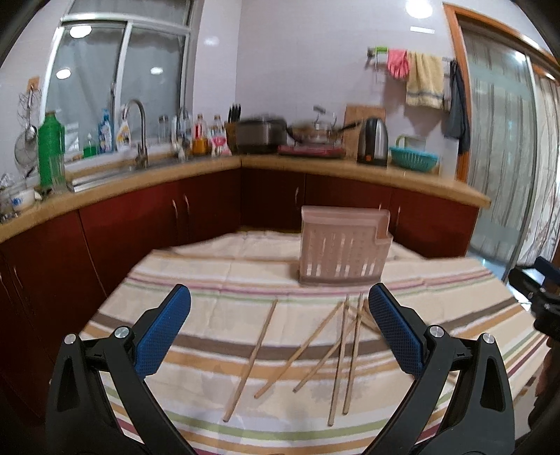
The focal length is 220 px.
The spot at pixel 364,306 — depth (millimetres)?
roughly 362 mm

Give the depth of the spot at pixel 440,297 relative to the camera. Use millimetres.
roughly 359 mm

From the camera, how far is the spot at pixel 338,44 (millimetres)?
roughly 1023 mm

